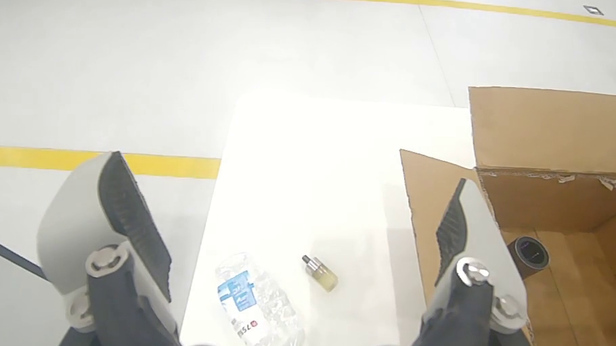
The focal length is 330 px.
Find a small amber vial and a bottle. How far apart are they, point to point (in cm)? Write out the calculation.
Small amber vial: pixel (317, 269), depth ≈ 48.6 cm
Bottle: pixel (262, 316), depth ≈ 41.1 cm
Difference across the image ≈ 8.1 cm
Depth difference = 48.6 - 41.1 = 7.5 cm
Distance = √(difference across the image² + depth difference²) = √(8.1² + 7.5²) = 11.0 cm
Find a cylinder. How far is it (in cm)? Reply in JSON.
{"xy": [531, 257], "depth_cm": 46.3}
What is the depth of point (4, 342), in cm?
48.7
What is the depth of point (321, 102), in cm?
71.9
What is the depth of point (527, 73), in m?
1.83
